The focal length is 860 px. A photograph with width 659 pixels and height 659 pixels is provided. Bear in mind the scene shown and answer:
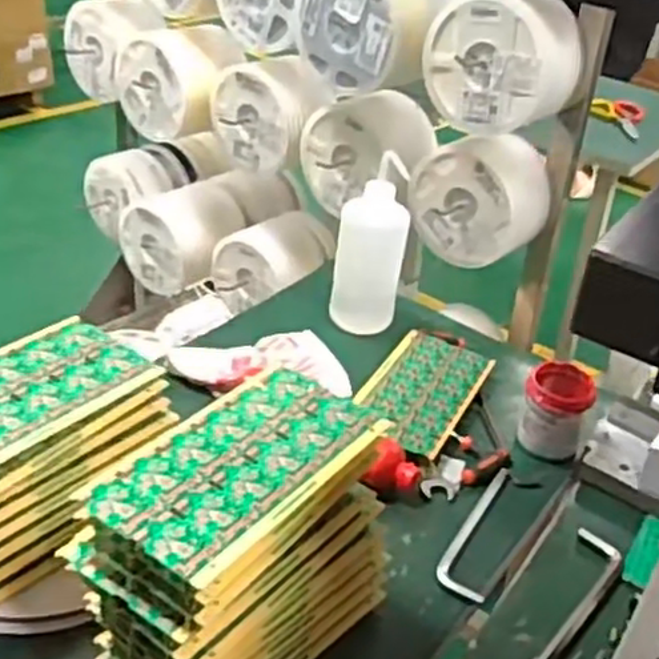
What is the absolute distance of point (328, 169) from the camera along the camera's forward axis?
131.3cm

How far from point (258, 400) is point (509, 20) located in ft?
2.24

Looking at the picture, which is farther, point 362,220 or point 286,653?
point 362,220

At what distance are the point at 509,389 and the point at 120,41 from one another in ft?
3.57

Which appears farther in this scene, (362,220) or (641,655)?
(362,220)

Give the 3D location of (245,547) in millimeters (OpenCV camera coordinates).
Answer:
(-44, 118, 478)

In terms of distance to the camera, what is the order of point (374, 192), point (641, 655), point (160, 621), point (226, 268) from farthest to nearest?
point (226, 268)
point (374, 192)
point (160, 621)
point (641, 655)

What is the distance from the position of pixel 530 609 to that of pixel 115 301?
1584 millimetres

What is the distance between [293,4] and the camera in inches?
49.71

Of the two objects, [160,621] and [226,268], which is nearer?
[160,621]

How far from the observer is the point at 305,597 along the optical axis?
0.57 meters

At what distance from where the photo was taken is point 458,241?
122.0 cm

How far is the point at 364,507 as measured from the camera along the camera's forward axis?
2.006ft

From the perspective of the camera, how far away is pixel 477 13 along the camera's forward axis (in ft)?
3.48

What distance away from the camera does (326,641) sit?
0.61 meters

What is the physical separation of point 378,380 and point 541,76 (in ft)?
1.51

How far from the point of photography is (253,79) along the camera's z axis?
4.554ft

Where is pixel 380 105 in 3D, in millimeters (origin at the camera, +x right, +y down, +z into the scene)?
(81, -343, 1303)

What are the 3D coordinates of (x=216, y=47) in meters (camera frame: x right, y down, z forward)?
(-0.194, -0.501, 1.541)

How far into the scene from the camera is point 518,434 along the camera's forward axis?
2.657 feet

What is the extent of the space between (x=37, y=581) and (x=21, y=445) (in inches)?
4.04

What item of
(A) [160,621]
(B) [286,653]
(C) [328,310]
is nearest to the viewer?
(A) [160,621]

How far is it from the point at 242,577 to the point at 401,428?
33.2cm
